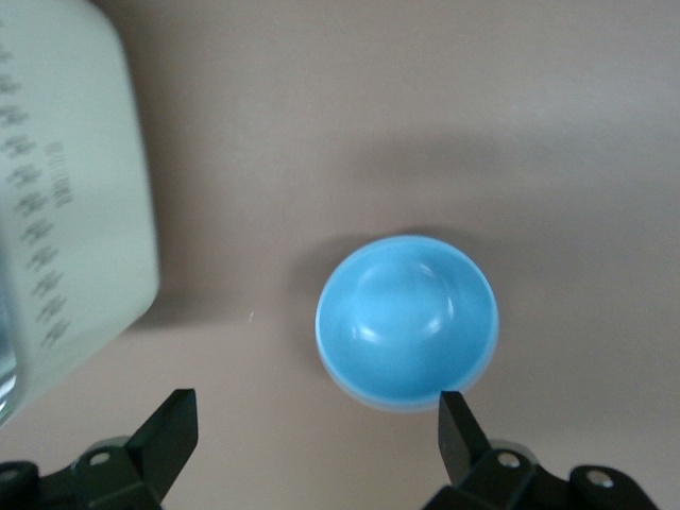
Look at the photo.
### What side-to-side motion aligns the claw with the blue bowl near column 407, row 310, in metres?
0.064 m right.

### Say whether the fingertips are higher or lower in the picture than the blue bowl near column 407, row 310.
Lower.

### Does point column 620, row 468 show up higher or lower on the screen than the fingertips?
Lower.

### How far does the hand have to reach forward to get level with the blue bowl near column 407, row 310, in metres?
About 0.182 m.

